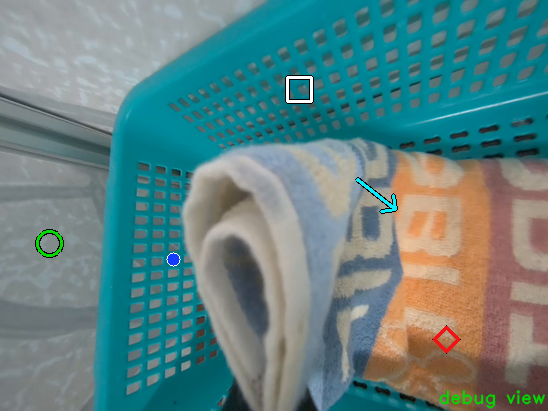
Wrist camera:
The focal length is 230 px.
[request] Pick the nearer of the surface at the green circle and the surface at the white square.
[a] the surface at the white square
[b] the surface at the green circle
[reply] a
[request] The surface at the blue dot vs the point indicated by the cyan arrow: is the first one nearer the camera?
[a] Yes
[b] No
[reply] b
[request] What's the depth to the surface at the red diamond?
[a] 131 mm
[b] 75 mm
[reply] a
